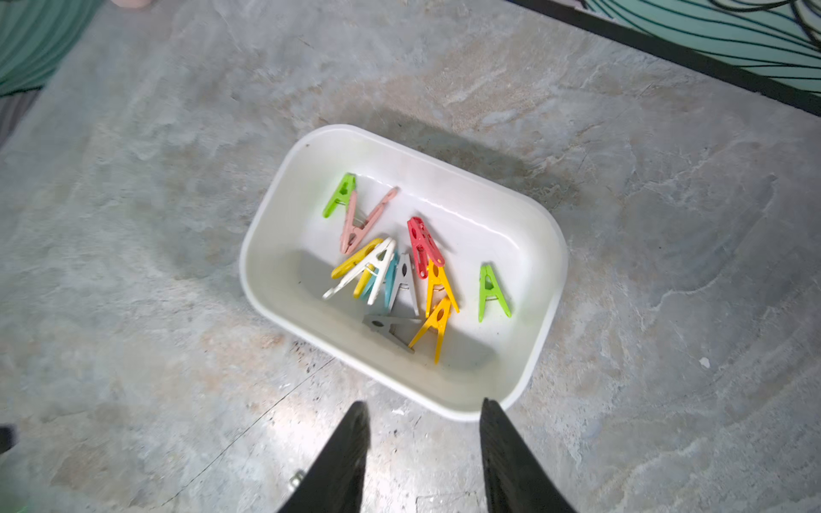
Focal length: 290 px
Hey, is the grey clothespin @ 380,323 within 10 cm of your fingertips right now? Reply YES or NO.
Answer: NO
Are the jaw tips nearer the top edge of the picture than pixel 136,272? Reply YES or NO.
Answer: NO
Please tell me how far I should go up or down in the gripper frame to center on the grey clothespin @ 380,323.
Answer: 9.0 cm down
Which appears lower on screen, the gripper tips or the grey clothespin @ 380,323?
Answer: the gripper tips
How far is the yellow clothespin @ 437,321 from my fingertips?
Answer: 17.3 cm
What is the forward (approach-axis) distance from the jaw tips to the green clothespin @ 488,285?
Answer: 17.2 cm
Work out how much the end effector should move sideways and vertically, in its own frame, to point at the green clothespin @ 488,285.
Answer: 6.6 cm right, 6.1 cm down
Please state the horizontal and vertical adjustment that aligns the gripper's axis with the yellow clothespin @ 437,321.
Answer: 1.7 cm right, 8.4 cm down
